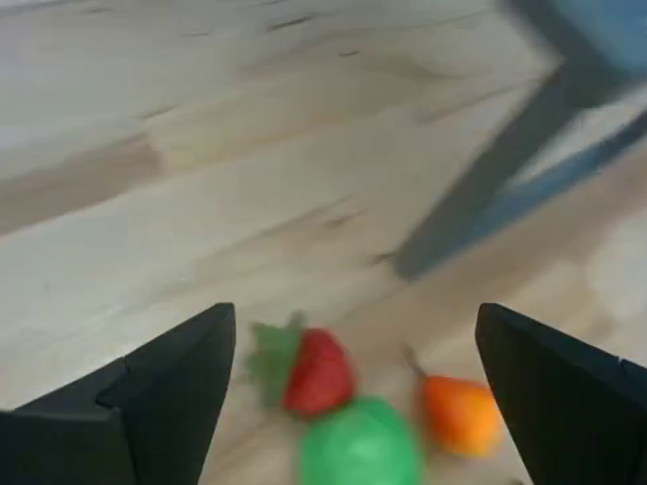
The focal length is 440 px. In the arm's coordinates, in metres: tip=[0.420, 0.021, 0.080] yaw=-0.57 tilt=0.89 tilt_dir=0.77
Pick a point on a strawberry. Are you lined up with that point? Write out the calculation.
Strawberry: at (321, 373)
Going straight down, the gripper lands at: (310, 374)
Gap right in the picture: about 0.004 m
Gap up in the picture: about 0.000 m
Picture right, in the arm's axes = (cos(yaw), sin(yaw)) = (cos(-0.57), sin(-0.57)) = (0.842, -0.540)
Picture up, in the arm's axes = (-sin(yaw), cos(yaw)) = (0.540, 0.842)
Move = gap right * picture right + gap up * picture up = 0.004 * (0.842, -0.540) + 0.000 * (0.540, 0.842) = (0.003, -0.002) m
New position = tip + move = (0.420, 0.021) + (0.003, -0.002) = (0.423, 0.019) m
Distance to move = sqrt(0.003^2 + (-0.002)^2) = 0.004 m
Lined up (within 0.02 m)? 0.004 < 0.02, so yes
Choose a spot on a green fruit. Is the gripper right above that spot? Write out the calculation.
Green fruit: at (360, 445)
Going straight down, the gripper lands at: (310, 374)
Gap right in the picture: about 0.021 m
Gap up in the picture: about -0.023 m
Picture right, in the arm's axes = (cos(yaw), sin(yaw)) = (cos(-0.57), sin(-0.57)) = (0.842, -0.540)
Picture up, in the arm's axes = (-sin(yaw), cos(yaw)) = (0.540, 0.842)
Move = gap right * picture right + gap up * picture up = 0.021 * (0.842, -0.540) + (-0.023) * (0.540, 0.842) = (0.005, -0.031) m
New position = tip + move = (0.420, 0.021) + (0.005, -0.031) = (0.425, -0.010) m
Distance to move = sqrt(0.005^2 + (-0.031)^2) = 0.031 m
Lined up (within 0.02 m)? 0.031 >= 0.02, so no
